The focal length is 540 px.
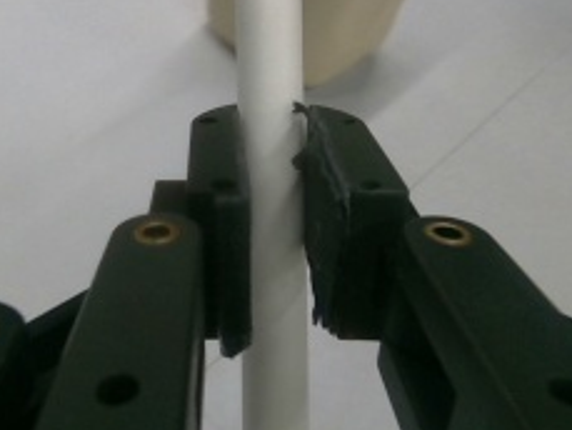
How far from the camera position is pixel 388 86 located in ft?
0.966

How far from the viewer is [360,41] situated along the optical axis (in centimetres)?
27.0

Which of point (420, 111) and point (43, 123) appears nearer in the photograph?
point (43, 123)

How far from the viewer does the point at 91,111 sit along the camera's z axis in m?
0.243

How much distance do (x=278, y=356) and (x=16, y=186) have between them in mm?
166

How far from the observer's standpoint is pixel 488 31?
34.2 cm

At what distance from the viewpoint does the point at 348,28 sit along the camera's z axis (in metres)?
0.246

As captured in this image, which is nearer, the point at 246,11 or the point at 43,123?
the point at 246,11

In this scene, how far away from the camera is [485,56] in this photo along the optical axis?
32.7cm

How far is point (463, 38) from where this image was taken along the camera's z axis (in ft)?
1.091

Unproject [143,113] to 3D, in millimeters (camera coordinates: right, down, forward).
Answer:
(-67, -48, 249)

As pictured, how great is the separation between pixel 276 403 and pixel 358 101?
21.3 cm

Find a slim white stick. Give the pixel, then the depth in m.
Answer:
[271,193], 0.097 m

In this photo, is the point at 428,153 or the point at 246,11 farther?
the point at 428,153

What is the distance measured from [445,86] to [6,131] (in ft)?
0.741

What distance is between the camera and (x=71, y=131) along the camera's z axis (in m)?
0.235

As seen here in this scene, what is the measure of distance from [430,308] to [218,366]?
0.446 ft

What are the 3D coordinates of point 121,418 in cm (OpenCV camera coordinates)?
(-1.6, 1.9, 5.0)
